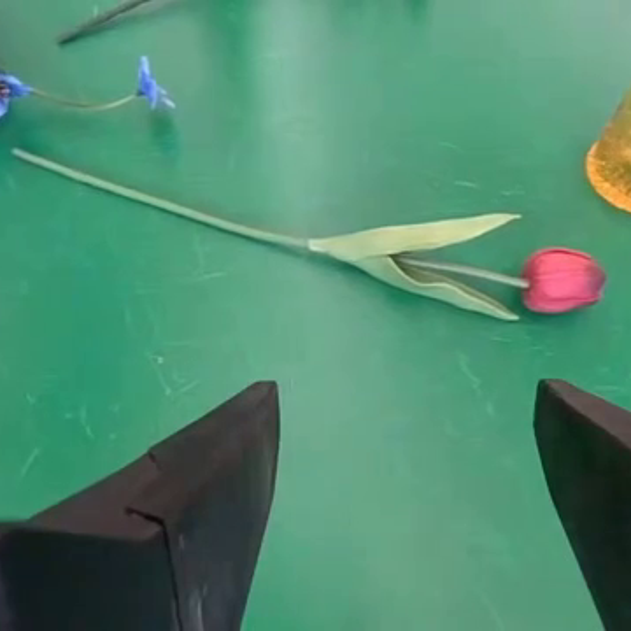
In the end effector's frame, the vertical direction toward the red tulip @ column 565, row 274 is down.
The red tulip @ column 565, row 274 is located 8.5 in from the end effector's fingertips.
